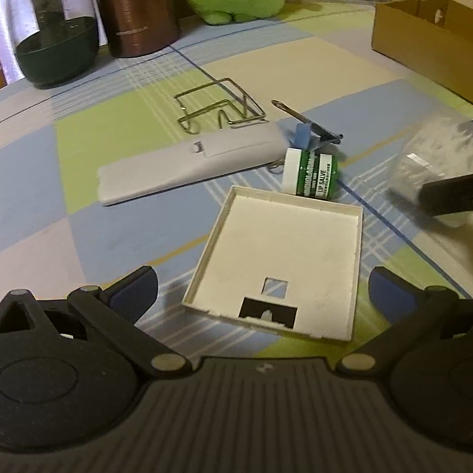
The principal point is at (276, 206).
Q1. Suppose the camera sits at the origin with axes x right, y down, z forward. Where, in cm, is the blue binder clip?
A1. (3.3, -3.4, 21.3)

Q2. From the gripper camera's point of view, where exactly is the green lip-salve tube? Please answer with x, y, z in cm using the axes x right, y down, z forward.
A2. (2.8, -0.9, 19.5)

